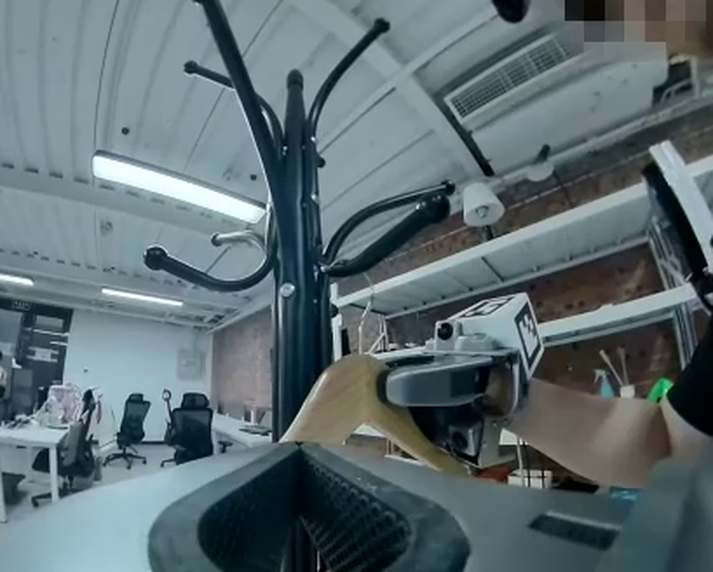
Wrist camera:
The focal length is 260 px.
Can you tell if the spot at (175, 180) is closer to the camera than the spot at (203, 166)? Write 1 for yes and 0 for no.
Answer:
1
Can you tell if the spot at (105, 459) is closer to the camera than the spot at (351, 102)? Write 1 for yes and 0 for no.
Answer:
0
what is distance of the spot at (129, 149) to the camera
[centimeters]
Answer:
137 centimetres
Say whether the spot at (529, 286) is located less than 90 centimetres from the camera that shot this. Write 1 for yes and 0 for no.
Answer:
0
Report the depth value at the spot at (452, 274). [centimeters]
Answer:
152 centimetres
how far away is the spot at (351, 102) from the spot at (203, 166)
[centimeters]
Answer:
117 centimetres
